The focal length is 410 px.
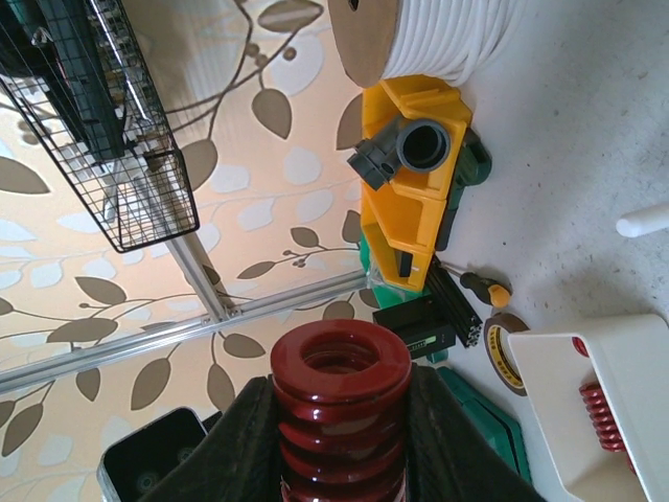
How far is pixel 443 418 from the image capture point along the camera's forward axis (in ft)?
0.216

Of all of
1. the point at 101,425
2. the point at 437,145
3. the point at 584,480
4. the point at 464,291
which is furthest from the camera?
the point at 101,425

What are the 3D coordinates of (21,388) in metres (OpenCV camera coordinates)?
(-0.677, 0.303, 0.876)

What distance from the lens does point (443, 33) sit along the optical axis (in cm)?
35.5

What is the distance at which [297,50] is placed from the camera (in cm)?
50.6

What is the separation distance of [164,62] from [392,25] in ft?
0.931

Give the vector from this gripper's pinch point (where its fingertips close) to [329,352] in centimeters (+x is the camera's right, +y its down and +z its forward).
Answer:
(-0.1, -0.7, 0.7)

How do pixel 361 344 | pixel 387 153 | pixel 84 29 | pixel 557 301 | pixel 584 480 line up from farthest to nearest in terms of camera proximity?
pixel 387 153 → pixel 557 301 → pixel 584 480 → pixel 84 29 → pixel 361 344

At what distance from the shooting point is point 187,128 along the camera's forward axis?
0.545 m

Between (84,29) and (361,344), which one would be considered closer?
(361,344)

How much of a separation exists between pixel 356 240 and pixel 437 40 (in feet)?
1.725

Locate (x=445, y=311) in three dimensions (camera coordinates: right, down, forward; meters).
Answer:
(0.185, 0.100, 0.656)

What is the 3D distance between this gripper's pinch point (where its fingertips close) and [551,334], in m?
0.280

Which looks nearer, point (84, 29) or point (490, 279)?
point (84, 29)

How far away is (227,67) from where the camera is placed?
496mm

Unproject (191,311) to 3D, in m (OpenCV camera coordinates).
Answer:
(-0.307, 0.135, 0.889)

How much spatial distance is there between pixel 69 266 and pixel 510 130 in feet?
2.282

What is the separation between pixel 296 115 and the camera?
1.901 feet

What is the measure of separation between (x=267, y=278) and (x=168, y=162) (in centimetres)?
37.9

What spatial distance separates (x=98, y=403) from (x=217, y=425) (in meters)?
0.955

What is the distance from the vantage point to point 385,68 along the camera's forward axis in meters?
0.377

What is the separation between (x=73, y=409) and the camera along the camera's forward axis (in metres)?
0.841

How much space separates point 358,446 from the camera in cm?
8.1

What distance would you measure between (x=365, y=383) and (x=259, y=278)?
0.799m

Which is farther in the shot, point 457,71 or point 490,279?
point 490,279

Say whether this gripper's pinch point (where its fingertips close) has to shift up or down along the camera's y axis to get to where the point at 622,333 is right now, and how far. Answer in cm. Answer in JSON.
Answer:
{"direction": "down", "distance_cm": 2.6}

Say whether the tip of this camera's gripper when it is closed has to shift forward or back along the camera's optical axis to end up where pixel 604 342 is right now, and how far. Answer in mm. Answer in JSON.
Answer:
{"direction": "forward", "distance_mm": 184}
